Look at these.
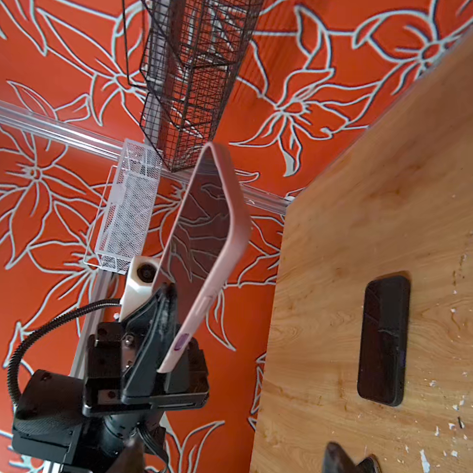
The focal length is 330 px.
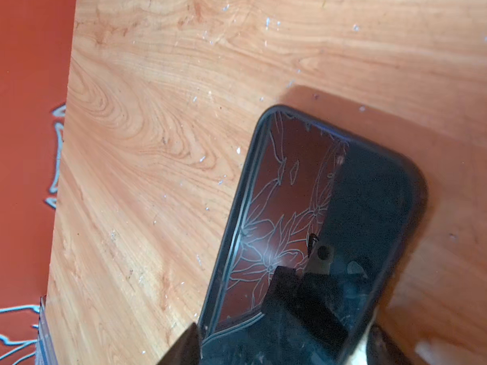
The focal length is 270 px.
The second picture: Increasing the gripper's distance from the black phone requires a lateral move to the left.
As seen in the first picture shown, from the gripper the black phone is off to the right.
